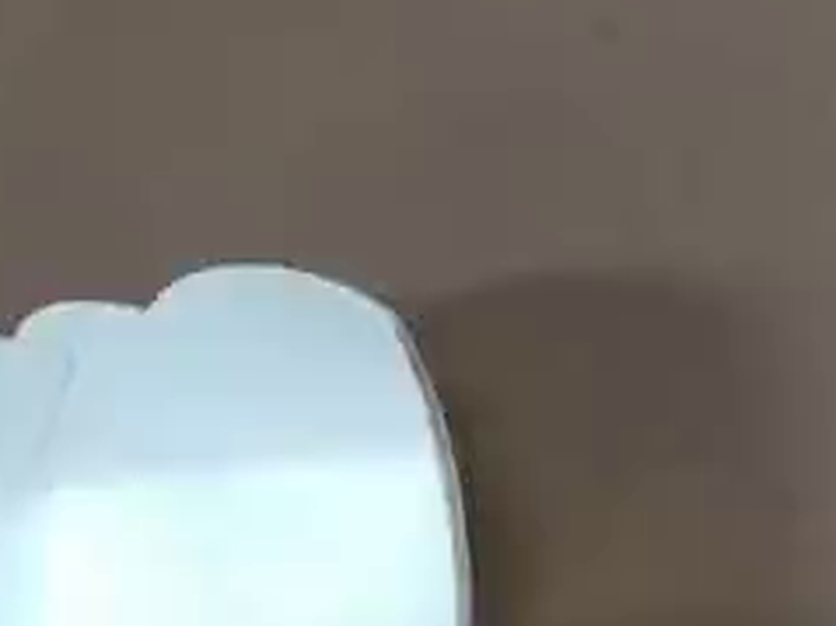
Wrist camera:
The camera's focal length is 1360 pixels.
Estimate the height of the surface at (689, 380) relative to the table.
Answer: 0 millimetres
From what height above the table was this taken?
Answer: 161 millimetres
